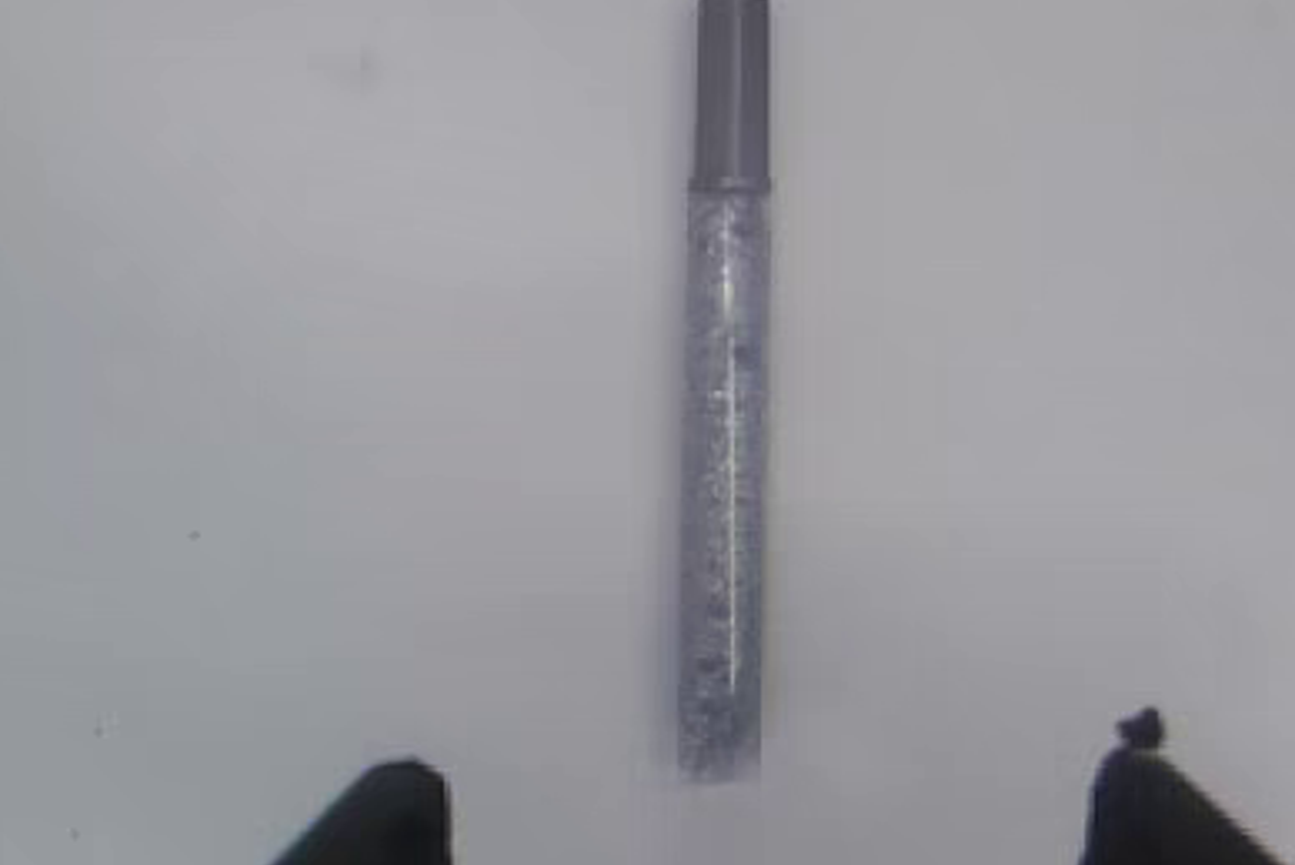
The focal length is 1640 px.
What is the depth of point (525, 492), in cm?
27.3
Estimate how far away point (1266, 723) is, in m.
0.288
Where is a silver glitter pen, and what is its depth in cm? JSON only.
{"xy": [729, 165], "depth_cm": 26.4}
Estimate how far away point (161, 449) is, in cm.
26.7
